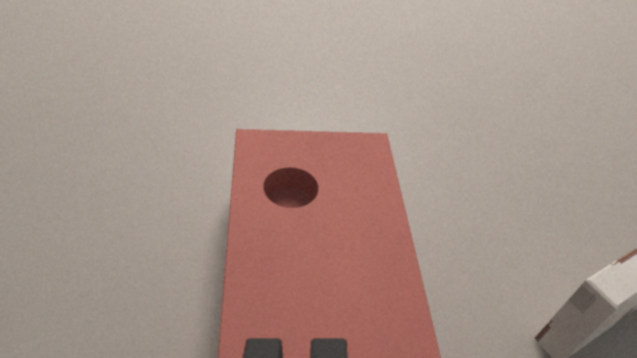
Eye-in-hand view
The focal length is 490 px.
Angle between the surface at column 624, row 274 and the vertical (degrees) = 90
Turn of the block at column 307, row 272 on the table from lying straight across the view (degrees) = 86
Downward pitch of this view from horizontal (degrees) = 46
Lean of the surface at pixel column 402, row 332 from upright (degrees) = 90
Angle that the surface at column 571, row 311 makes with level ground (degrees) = 90
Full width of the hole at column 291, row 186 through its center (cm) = 2
